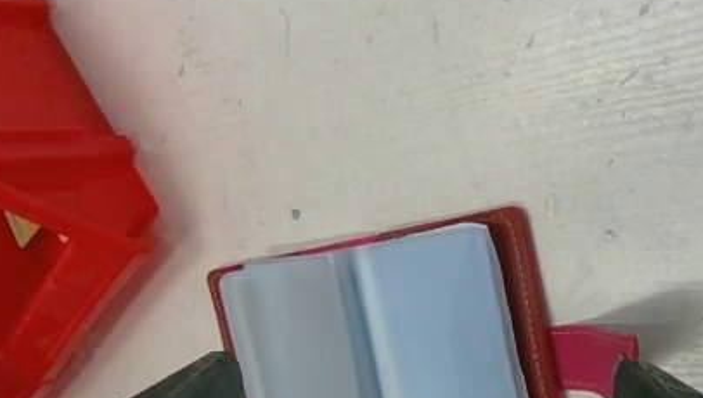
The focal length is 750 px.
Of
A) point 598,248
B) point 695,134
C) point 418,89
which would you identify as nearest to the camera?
point 695,134

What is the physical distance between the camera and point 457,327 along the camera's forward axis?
0.25 metres

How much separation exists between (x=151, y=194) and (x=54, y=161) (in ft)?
0.15

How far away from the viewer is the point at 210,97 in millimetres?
333

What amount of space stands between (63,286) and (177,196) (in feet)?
0.21

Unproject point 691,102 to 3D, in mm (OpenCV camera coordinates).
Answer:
(95, -27, 204)

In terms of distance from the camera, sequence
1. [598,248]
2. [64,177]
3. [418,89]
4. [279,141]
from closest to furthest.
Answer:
[598,248]
[418,89]
[279,141]
[64,177]

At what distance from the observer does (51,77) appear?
1.228 ft

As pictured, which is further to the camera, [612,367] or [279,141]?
[279,141]

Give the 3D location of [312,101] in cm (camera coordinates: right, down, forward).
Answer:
(-1.4, -3.7, 29.6)

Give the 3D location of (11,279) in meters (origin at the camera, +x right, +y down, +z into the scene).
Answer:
(-0.177, 0.043, 0.412)

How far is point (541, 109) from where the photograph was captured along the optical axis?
9.21 inches

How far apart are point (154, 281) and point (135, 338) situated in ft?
0.12

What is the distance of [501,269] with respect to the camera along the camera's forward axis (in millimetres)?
245

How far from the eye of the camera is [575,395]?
234 mm

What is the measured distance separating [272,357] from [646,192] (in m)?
0.17

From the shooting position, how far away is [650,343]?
21.8cm

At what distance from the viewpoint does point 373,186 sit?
0.28 metres

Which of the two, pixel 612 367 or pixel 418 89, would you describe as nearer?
pixel 612 367

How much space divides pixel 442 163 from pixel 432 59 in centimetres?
3.5

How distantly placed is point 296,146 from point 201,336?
112 millimetres

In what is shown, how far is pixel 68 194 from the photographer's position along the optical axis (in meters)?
0.33
